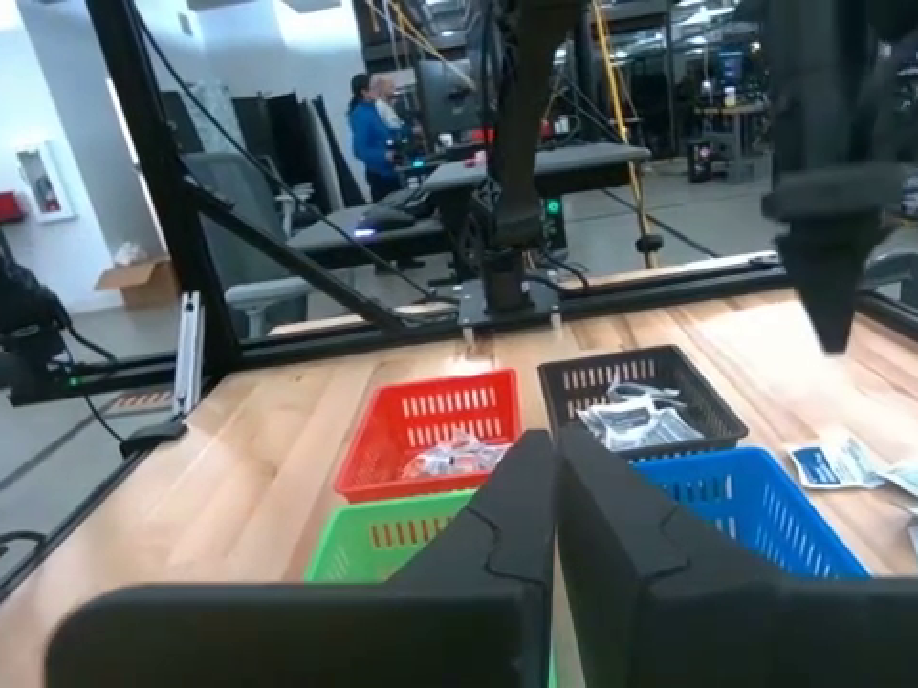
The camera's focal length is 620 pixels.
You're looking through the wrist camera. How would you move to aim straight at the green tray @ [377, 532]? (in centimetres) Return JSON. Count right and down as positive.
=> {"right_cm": -7.7, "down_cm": 15.9}
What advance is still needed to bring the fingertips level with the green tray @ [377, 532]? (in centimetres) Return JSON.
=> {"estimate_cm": 18.6}
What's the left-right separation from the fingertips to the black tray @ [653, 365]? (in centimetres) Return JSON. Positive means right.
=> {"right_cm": 11.0}
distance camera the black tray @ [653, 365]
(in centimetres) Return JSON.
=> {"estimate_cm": 49.0}
